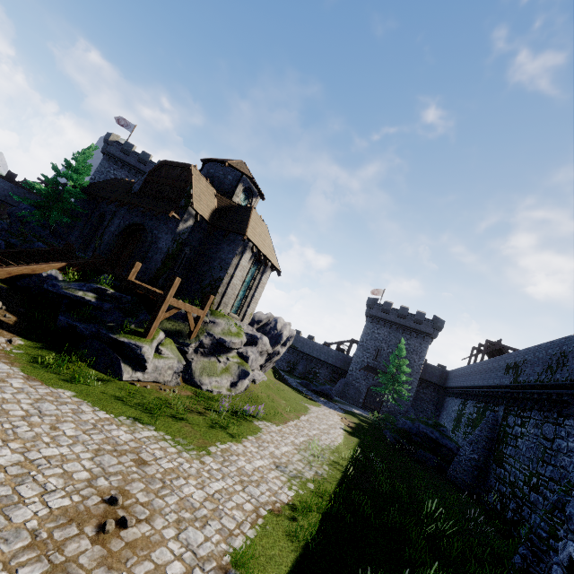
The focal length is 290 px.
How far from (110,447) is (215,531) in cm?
344

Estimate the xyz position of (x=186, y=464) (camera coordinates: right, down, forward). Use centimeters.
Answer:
(-282, 496, 803)

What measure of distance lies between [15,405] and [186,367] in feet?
28.7

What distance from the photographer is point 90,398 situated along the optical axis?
9438 millimetres

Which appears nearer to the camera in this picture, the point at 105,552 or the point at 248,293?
the point at 105,552

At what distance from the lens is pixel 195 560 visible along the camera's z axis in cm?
515

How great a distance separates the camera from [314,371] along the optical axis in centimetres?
5138

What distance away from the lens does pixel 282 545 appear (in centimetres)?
651

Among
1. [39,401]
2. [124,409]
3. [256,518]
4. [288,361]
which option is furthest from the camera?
[288,361]

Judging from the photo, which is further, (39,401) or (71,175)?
(71,175)

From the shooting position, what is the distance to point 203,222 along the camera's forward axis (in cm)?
2089

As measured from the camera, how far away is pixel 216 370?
1689 cm

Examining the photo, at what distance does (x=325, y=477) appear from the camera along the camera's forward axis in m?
11.4

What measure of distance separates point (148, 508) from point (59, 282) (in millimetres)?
11511

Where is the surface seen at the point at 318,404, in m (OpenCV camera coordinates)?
(3.31, 12.15, 29.80)

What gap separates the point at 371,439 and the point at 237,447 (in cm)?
1718

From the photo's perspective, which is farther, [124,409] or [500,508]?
[500,508]

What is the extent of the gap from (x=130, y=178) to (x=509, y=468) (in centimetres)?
5386

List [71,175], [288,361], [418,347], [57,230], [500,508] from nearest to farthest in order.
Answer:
[500,508], [71,175], [57,230], [418,347], [288,361]

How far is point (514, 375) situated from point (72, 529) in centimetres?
2392

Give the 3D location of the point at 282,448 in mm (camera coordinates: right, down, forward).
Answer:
(-214, 7029, 12461)

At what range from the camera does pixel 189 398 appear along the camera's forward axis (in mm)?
13609

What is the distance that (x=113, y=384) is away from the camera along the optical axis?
11438 millimetres
